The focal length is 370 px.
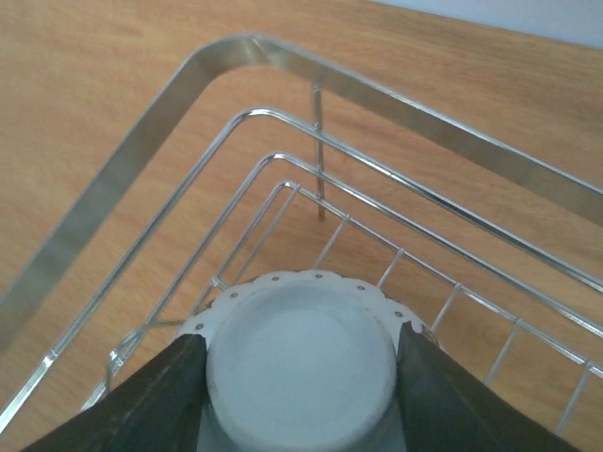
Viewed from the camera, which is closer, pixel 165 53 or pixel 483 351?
pixel 483 351

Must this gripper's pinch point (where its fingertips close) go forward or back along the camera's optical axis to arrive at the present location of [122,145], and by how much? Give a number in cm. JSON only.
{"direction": "forward", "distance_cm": 2.0}

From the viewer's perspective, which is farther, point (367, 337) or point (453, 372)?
point (367, 337)

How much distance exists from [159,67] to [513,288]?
0.264 metres

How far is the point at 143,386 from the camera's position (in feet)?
0.208

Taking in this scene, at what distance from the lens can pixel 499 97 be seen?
0.213 m

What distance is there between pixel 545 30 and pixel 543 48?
0.010m

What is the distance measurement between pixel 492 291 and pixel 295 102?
0.519 feet

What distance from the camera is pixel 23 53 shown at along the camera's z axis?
28.9cm

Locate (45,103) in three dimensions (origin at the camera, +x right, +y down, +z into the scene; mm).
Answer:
(-188, -89, 272)

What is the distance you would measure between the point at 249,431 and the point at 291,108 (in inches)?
7.77

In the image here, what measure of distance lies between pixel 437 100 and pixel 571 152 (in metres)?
0.076

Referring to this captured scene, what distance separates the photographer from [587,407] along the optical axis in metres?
0.168

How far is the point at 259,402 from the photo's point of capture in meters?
0.079

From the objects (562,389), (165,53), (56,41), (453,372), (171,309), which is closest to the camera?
(453,372)

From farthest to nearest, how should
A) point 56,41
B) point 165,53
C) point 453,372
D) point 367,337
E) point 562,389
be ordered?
point 56,41 > point 165,53 > point 562,389 > point 367,337 > point 453,372

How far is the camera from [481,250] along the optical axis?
0.194 metres

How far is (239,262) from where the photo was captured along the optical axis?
0.706ft

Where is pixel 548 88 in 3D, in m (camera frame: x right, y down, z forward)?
(0.143, -0.077, 0.209)

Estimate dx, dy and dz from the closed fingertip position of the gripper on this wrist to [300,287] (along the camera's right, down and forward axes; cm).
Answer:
(0.0, -1.7, 0.1)

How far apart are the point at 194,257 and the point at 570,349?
200 millimetres

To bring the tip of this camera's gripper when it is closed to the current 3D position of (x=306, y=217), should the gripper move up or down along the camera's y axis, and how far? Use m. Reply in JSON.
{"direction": "up", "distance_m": 0.037}

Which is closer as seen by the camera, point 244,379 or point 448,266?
point 244,379

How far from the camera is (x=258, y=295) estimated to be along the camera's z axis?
95 millimetres

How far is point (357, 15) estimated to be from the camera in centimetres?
24.4

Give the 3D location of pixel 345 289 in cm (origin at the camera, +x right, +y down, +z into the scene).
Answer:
(1.2, 1.8, 9.9)

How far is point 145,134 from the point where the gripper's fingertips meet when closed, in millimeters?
84
